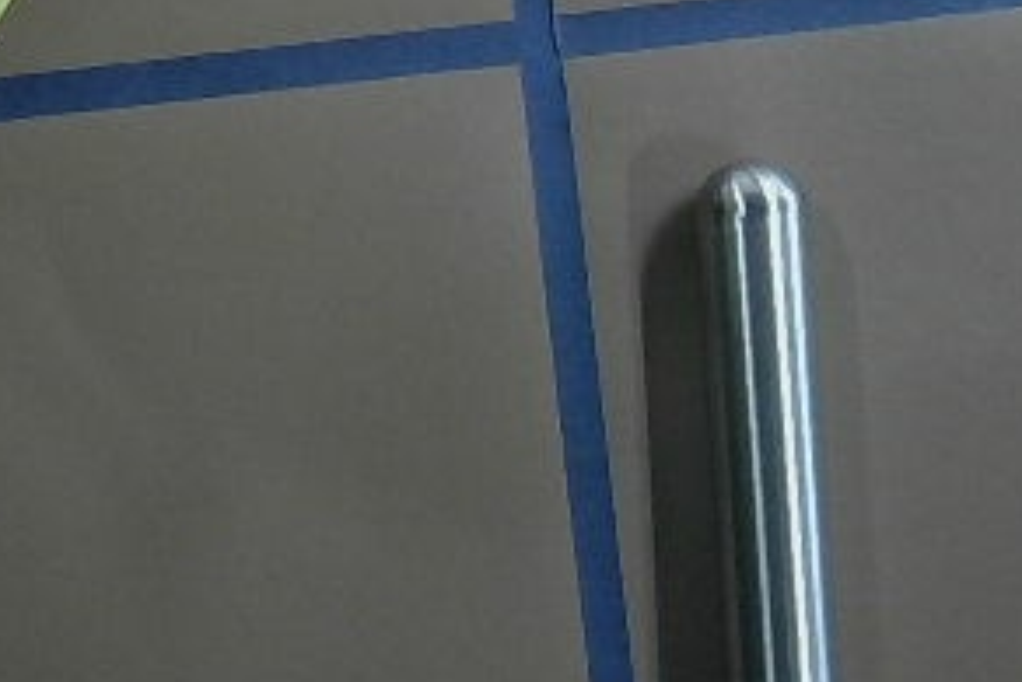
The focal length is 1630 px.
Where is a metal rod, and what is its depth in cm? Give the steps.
Location: (754, 211)
Endpoints: (736, 572), (827, 566)
Size in the image = sqrt((827 - 736)^2 + (572 - 566)^2) = 91 px
Physical size: about 1.9 cm
Depth = focal length * physical size / size in the image = 1630 * 1.9 / 91 = 34.0 cm
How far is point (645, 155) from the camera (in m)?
0.365
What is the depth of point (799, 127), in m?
0.366
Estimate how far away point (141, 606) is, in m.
0.362
